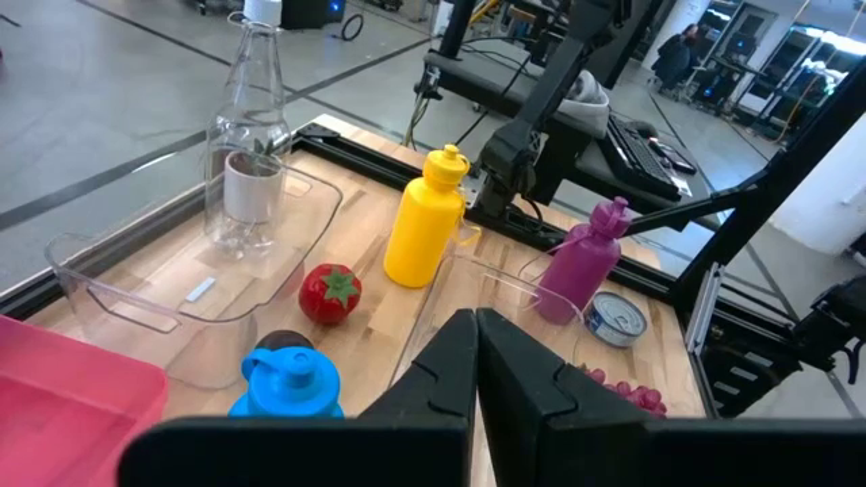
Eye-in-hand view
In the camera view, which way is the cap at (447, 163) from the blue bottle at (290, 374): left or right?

Right

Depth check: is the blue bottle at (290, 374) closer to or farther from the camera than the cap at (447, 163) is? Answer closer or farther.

Closer

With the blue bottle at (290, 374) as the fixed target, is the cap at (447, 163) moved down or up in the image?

Down

